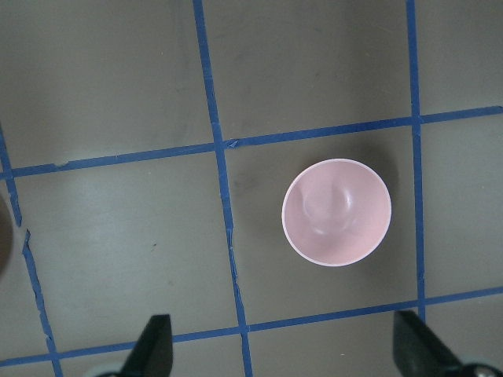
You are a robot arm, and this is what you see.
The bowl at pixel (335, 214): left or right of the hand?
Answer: From the hand's current position, the bowl at pixel (335, 214) is to the right.
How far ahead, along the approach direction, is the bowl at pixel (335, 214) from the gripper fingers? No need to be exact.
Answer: In the gripper's forward direction, the gap from the tips to the bowl at pixel (335, 214) measures 0.29 m.
